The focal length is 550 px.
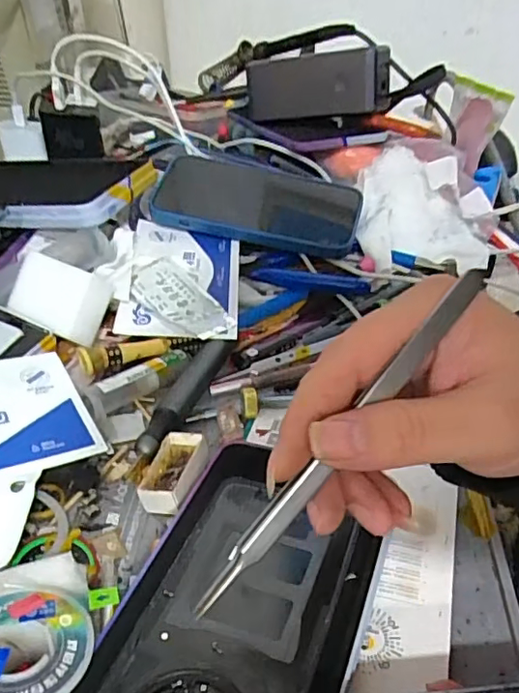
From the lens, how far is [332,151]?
576 millimetres

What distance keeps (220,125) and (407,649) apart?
61.8 centimetres

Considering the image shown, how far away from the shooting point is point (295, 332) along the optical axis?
41.4cm

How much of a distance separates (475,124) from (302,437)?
21.26 inches

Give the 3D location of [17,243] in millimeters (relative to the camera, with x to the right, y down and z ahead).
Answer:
(-188, -70, 470)

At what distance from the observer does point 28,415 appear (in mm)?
303

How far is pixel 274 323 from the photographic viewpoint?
0.437 meters

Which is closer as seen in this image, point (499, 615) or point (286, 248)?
point (499, 615)

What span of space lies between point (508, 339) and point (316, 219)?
401 millimetres

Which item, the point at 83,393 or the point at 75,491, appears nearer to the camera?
the point at 75,491

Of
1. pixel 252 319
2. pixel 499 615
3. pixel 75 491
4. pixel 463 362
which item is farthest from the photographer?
pixel 252 319

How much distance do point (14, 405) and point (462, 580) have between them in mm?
250

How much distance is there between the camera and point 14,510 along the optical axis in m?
0.262

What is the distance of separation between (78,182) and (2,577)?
39.3cm

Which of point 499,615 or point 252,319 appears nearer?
point 499,615

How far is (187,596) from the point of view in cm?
21.6

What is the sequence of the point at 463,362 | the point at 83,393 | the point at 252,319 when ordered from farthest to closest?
the point at 252,319, the point at 83,393, the point at 463,362

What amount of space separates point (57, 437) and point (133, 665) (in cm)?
13.9

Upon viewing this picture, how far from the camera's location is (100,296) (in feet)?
1.300

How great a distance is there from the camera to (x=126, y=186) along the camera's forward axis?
1.524 ft

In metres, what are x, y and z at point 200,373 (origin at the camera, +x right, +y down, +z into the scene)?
(-0.039, 0.023, 0.372)

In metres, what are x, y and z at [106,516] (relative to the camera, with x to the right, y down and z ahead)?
(-0.081, 0.092, 0.280)

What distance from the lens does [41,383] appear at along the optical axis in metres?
0.322
